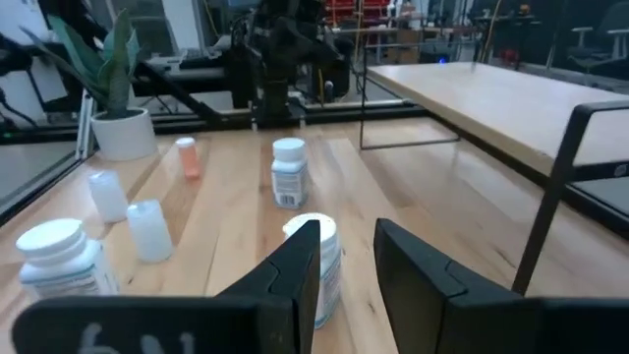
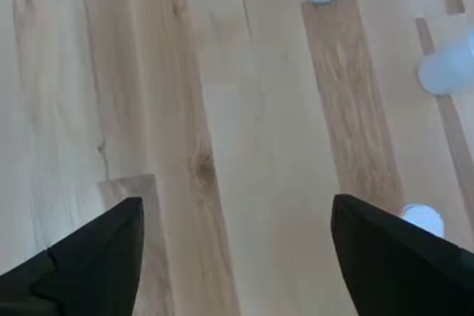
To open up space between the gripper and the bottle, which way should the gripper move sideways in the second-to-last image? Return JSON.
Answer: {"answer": "right"}
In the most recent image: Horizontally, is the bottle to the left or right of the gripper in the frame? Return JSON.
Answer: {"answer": "right"}
